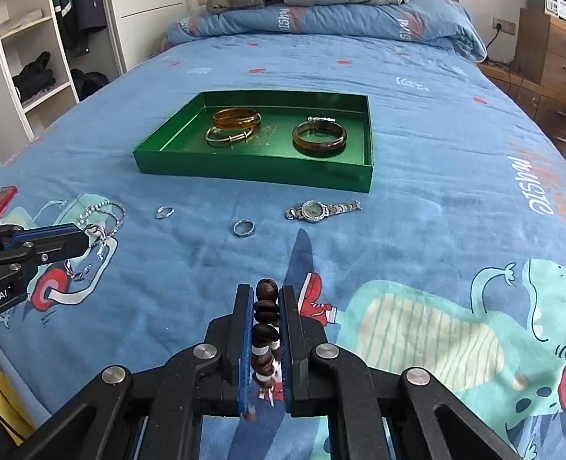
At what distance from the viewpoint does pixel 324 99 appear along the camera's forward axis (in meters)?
0.455

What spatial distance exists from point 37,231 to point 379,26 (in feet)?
4.499

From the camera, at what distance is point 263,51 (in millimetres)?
863

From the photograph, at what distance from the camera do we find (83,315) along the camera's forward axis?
0.747 ft

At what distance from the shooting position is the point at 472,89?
2.002 feet

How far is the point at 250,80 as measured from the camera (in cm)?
60.8

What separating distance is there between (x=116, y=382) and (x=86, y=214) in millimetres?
337

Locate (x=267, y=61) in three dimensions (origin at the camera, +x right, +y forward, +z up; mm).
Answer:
(-38, 746, 478)

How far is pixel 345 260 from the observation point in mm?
252

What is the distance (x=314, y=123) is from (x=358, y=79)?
0.300m

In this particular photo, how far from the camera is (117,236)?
0.294 meters

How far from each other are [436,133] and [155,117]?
503 millimetres

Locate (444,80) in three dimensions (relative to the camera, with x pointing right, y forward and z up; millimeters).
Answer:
(448, 645, 396)

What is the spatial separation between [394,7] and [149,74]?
42.47 inches

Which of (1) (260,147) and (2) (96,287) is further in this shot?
(1) (260,147)

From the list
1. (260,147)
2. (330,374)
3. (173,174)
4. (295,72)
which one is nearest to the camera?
(330,374)

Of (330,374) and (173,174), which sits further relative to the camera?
(173,174)

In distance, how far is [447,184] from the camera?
1.043 ft

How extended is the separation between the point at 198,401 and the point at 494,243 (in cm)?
30.4

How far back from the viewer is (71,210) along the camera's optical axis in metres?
0.329

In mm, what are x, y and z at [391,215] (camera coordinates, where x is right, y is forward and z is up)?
(110, 286, 14)

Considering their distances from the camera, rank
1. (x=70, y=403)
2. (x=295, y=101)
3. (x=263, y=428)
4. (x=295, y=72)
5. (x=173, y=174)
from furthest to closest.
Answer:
(x=295, y=72)
(x=295, y=101)
(x=173, y=174)
(x=263, y=428)
(x=70, y=403)

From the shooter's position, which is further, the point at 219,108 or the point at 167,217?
the point at 219,108
